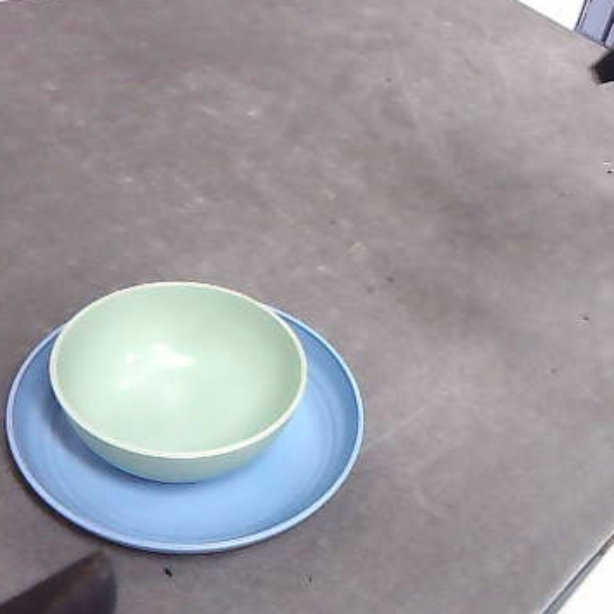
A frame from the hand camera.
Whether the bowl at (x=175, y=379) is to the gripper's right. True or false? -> false
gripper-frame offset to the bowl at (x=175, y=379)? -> 152 mm to the left, 105 mm down and 370 mm forward
